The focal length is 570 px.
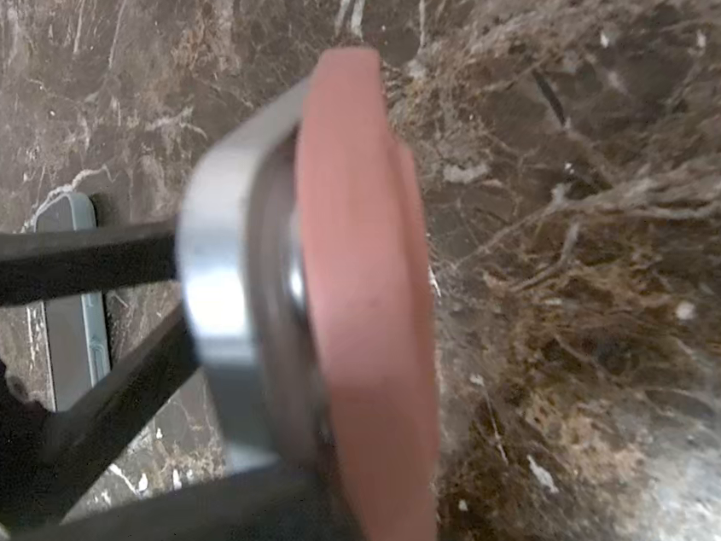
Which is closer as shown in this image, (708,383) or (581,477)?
(708,383)

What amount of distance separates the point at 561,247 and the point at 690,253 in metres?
0.031

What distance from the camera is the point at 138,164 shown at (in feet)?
1.024

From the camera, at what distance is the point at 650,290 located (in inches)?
5.00

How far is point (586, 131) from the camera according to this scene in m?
0.135

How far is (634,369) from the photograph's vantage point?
0.431 ft

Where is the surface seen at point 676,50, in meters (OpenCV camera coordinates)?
(0.071, -0.046, 0.119)

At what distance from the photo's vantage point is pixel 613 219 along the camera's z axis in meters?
0.132

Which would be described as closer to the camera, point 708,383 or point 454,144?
point 708,383

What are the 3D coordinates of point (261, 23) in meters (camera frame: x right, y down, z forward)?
(-0.038, -0.092, 0.228)

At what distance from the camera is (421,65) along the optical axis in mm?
171

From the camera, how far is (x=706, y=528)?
0.122 m

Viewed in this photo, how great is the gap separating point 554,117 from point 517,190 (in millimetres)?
20

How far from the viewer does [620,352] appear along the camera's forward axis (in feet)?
0.437

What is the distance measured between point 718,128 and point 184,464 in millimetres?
267

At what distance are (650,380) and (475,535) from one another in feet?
0.232

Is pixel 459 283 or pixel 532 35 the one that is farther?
pixel 459 283

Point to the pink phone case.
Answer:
(366, 283)
